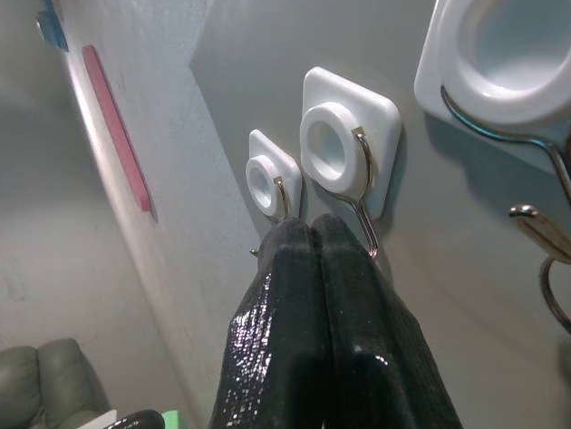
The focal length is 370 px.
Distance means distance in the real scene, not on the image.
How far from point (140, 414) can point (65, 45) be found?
3.172 ft

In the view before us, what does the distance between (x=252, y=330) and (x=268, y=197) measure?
118mm

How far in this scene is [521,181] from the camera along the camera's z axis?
0.240ft

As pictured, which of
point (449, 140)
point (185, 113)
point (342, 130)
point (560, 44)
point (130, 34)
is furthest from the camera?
point (130, 34)

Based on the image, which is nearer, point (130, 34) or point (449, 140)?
point (449, 140)

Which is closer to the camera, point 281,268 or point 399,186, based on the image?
point 281,268

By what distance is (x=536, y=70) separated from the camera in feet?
0.20

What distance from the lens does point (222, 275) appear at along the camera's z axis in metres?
0.34

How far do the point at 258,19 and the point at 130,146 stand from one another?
497mm

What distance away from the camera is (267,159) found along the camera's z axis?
0.16 meters

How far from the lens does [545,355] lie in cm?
8.0

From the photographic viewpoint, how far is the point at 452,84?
0.241 ft

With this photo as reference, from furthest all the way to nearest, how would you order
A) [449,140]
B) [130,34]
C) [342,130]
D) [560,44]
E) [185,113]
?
[130,34], [185,113], [342,130], [449,140], [560,44]

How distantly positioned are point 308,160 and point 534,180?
0.233ft

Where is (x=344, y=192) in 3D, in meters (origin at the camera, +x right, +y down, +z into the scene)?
(0.019, -0.007, 0.117)

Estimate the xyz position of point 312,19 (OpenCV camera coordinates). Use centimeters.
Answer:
(0.8, -6.0, 11.1)

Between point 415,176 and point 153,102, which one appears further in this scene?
point 153,102

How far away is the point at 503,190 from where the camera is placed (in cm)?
7.7

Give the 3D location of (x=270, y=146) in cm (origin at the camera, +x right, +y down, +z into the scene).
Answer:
(-0.6, -2.9, 15.8)

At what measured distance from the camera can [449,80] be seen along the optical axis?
0.243 feet

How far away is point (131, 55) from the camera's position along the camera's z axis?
362mm

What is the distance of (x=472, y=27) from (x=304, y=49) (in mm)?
64
